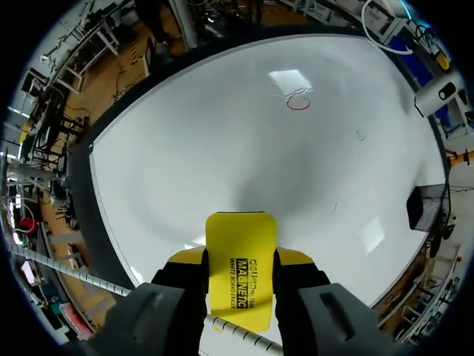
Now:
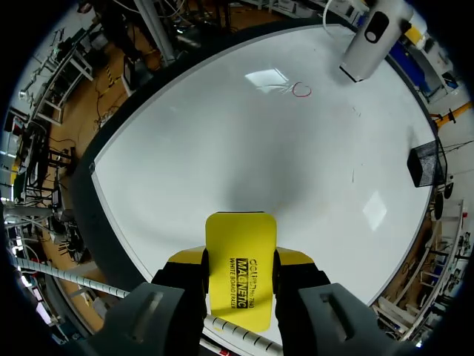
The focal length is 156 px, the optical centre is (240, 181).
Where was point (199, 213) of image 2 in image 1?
[169, 214]
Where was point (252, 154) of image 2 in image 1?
[227, 167]
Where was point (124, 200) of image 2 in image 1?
[112, 187]
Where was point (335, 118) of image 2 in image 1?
[333, 140]
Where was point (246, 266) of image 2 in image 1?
moved
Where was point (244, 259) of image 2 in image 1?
moved
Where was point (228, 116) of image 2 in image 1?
[213, 123]
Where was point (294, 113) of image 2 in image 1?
[284, 128]
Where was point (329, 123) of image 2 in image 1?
[323, 145]
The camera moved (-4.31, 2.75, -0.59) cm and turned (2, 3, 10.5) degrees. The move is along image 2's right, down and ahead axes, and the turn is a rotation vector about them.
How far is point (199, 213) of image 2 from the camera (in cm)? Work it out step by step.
In image 1: (169, 214)
Lens distortion: too large to triangulate
Depth ≈ 18.8 cm
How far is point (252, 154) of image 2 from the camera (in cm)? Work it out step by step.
In image 1: (227, 167)
Lens distortion: small
With the camera's turn undone = (227, 167) rotated by (-2, -3, -10.5) degrees = (217, 176)
Shift in x = 217 - 252 = -35 px
Pixels from centre = 217 - 240 = -23 px
Depth = (focal length × move right - pixels from centre × move ahead) / shift = (156 × (-4.31) - (-23) × (-0.59)) / (-35) = (-672.36 - 13.57) / (-35) = -685.93 / (-35) = 19.6 cm
